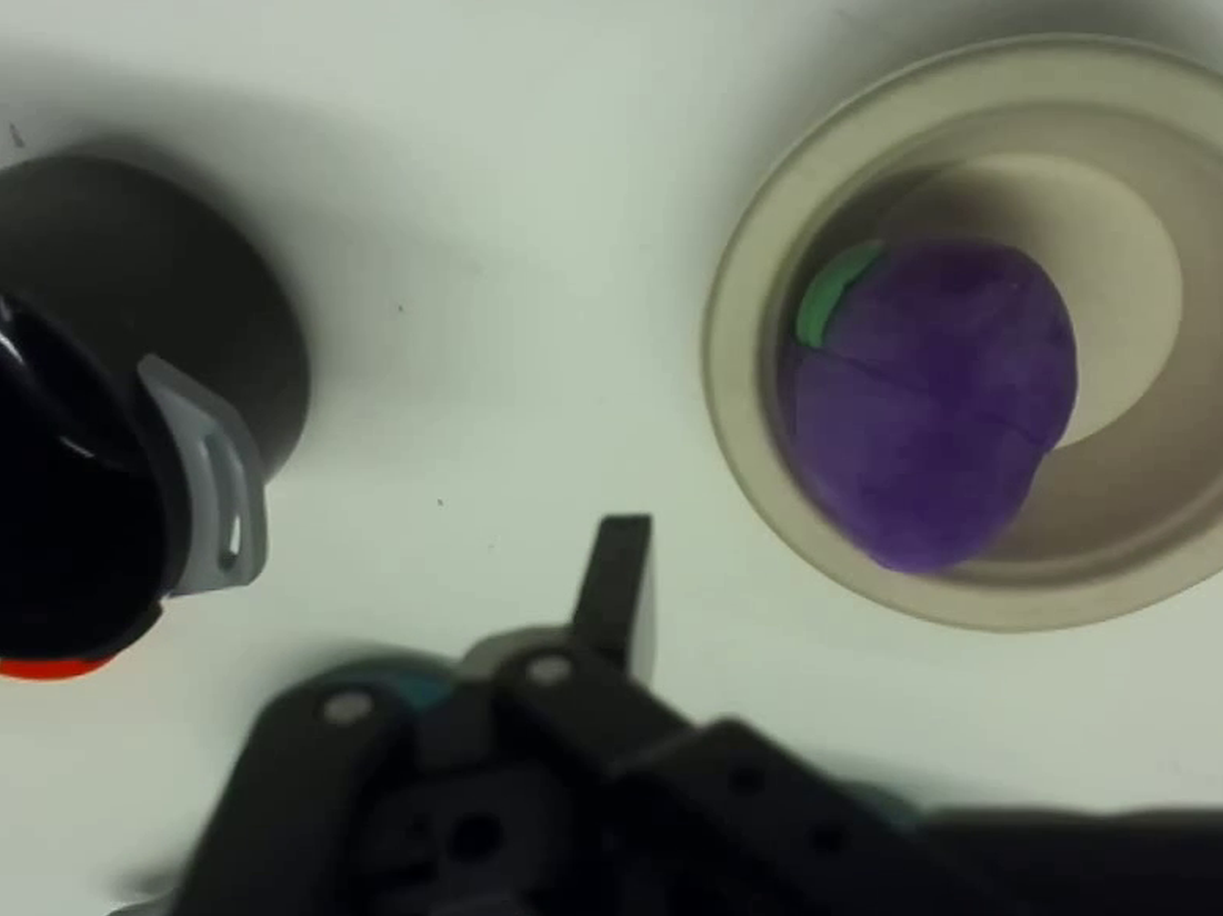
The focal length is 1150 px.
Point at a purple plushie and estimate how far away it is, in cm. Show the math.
Pixel: (934, 351)
Endpoints: (930, 241), (930, 572)
Apparent size = 572 - 241 = 331 px
Actual size ~ 7.7 cm
Depth = focal length * actual size / apparent size = 1150 * 7.7 / 331 = 26.8 cm
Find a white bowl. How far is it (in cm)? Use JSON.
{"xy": [1074, 147], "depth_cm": 28.0}
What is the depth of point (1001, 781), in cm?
40.1
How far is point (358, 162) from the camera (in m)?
0.313
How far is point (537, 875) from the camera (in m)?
0.116
